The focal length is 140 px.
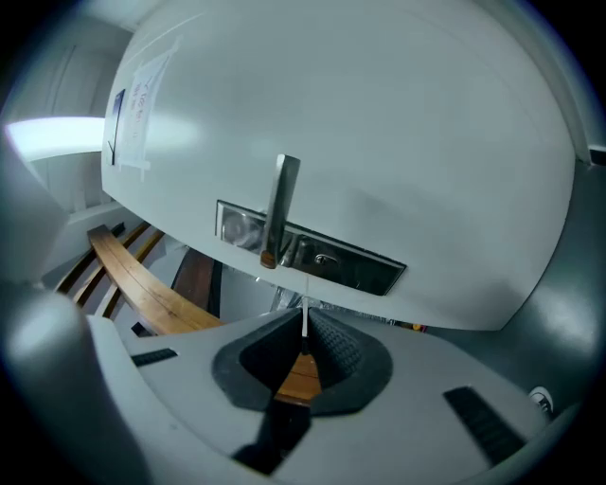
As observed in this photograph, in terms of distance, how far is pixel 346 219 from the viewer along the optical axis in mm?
208

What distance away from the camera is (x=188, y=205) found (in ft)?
0.815

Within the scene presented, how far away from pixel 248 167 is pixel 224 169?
0.154 ft

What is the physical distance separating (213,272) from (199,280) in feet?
0.451

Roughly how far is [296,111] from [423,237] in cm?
27.0

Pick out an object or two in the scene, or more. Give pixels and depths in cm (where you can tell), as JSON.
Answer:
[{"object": "thin silver key", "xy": [305, 318]}, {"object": "keyhole", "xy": [326, 260], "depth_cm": 23.7}, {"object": "lock plate", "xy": [350, 265], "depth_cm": 23.3}, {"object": "handle", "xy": [281, 208], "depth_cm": 13.9}]

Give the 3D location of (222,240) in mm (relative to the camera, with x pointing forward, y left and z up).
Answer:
(263, 165, 2)

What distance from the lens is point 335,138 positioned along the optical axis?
16.5cm

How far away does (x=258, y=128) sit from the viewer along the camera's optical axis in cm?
17.3

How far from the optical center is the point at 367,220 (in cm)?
20.2

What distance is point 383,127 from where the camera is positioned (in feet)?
0.477

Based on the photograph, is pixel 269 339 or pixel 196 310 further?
pixel 196 310

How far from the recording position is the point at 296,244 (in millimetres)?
234

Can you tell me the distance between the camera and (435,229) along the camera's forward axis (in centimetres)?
18.5

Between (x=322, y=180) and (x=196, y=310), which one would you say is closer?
(x=322, y=180)

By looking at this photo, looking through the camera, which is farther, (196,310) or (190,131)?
(196,310)

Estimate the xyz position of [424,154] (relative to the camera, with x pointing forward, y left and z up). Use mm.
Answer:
(146, -168, 120)

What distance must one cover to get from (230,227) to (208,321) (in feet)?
1.346
